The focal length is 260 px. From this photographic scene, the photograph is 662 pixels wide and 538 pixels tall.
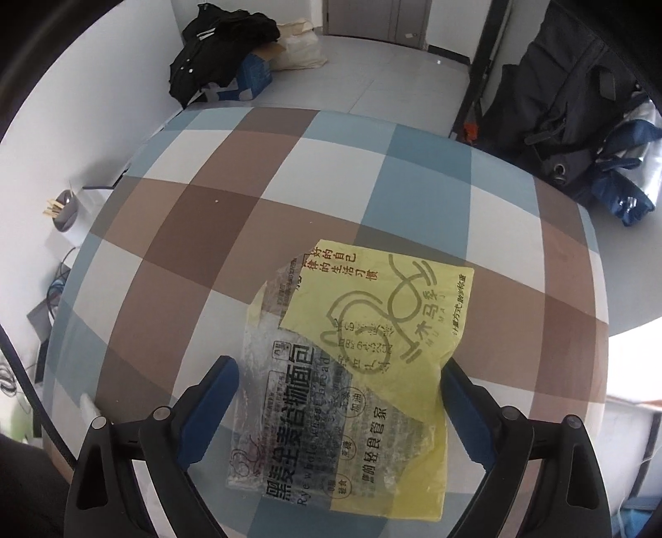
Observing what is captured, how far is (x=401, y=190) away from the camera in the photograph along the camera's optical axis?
14.5cm

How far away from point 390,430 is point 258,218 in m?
0.13

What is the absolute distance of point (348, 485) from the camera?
90mm

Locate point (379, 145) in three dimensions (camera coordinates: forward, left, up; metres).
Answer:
(0.159, -0.030, 0.101)

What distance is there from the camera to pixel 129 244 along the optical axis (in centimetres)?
13.3

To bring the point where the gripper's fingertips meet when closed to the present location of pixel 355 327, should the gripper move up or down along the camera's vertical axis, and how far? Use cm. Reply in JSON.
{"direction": "up", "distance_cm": 1.9}

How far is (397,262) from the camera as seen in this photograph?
0.382 ft

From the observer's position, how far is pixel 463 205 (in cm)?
14.3

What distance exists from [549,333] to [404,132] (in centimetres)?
17.4

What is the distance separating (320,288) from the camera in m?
0.12

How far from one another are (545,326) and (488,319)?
46mm

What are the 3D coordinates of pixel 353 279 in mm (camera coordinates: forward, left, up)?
(115, -7, 3)

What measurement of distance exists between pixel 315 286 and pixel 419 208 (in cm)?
7.9

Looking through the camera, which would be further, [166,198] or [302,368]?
[166,198]

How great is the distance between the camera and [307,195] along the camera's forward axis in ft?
0.47

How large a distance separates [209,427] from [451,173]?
197 mm

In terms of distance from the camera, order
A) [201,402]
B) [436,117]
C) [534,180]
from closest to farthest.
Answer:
1. [201,402]
2. [534,180]
3. [436,117]

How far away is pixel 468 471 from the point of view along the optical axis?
9.2 centimetres

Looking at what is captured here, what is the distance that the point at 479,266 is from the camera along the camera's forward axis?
129 millimetres

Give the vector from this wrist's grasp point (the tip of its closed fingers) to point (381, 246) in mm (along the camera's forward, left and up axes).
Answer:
(2, -22, 58)

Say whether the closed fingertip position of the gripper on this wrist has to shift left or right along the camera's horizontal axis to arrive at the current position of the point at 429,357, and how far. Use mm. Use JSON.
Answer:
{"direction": "right", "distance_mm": 38}

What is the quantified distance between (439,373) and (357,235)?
3.18 inches

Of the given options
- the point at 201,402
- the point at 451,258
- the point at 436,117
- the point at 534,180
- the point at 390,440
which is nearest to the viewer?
the point at 201,402

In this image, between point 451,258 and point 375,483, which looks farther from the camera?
point 451,258

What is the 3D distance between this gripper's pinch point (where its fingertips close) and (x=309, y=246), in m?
0.06

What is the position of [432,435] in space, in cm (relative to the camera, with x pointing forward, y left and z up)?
(9.4, -4.2, -6.6)

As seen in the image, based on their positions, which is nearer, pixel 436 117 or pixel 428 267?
pixel 428 267
